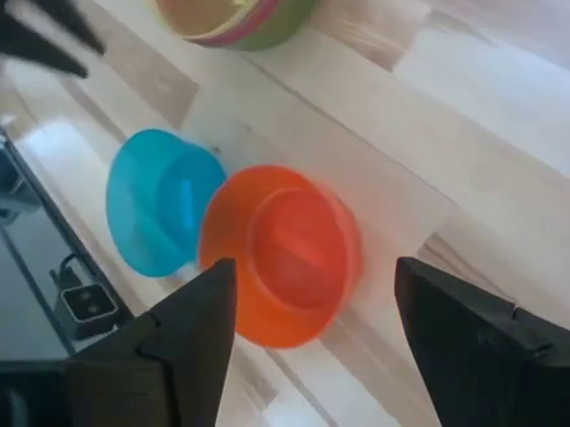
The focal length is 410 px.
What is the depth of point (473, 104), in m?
0.234
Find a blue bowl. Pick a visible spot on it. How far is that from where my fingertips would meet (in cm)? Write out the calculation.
Where the fingertips would meet: at (316, 271), depth ≈ 10.9 cm
Blue bowl: at (167, 173), depth ≈ 37.8 cm
Ahead = object depth - fingertip depth = 37.8 - 10.9 = 26.9 cm
Right of the fingertips ≈ -11.1 cm
Down from the fingertips ≈ -4.4 cm
Distance = √(ahead² + right² + down²) = √(26.9² + (-11.1)² + (-4.4)²) = 29.4 cm
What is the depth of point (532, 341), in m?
0.061
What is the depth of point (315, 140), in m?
0.292
